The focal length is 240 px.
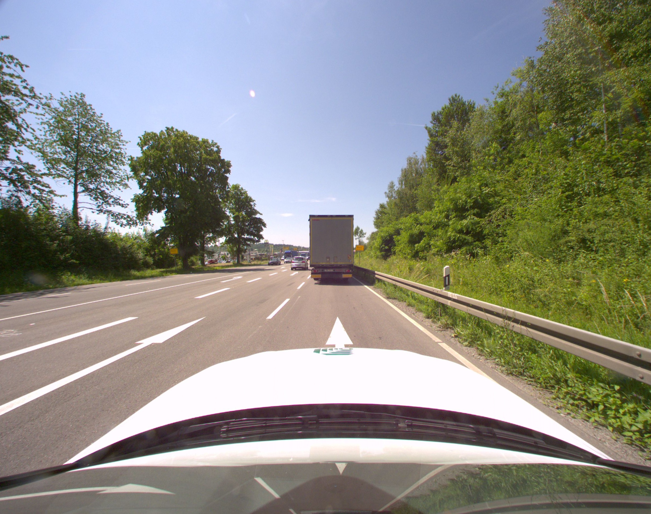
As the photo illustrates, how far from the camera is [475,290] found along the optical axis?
29.2 feet

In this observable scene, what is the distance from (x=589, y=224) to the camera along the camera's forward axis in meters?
7.42

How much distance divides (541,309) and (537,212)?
4.75 m

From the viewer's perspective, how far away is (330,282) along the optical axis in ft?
48.3

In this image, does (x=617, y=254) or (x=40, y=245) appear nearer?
(x=617, y=254)

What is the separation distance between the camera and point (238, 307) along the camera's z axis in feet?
24.9

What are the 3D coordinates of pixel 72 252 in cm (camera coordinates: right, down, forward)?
(-2101, -27, 1985)

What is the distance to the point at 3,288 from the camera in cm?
1416

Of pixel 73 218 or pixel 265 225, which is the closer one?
pixel 73 218

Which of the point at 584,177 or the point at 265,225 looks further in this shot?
the point at 265,225

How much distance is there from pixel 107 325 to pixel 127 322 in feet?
1.31

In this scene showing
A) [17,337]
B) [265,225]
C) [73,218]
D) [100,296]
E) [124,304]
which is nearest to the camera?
[17,337]

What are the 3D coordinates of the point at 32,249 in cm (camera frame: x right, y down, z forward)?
(-2116, -45, 1731)

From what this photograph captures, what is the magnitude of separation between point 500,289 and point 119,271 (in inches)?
1190

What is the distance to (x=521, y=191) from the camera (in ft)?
40.5

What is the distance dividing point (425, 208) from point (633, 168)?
15282 millimetres

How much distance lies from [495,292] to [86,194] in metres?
33.5

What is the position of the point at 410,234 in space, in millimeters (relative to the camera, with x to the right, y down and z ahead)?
(6484, -1661, 19738)

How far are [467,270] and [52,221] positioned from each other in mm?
30262

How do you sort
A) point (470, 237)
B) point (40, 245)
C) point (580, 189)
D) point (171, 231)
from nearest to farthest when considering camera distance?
1. point (580, 189)
2. point (470, 237)
3. point (40, 245)
4. point (171, 231)

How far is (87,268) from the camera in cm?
2077

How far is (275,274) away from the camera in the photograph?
21913mm

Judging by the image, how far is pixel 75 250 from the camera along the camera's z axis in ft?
66.6
